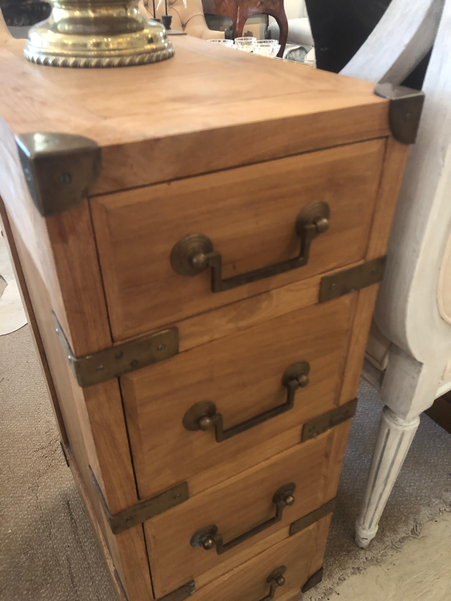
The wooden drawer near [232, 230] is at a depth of 55.8 cm.
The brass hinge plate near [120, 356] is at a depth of 55.6 cm.
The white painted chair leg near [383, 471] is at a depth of 94.7 cm.
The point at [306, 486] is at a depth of 83.5 cm.
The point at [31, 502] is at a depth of 116.9 cm.
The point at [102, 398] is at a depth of 57.8 cm.
